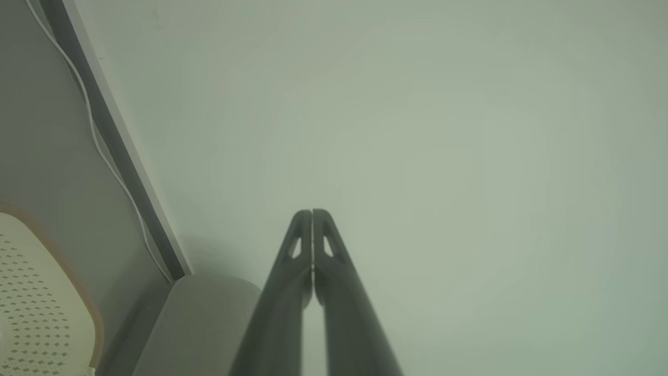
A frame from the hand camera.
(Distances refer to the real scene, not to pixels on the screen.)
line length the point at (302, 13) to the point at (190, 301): 660 millimetres
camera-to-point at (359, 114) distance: 631 millimetres
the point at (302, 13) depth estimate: 533 millimetres
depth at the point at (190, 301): 669 millimetres
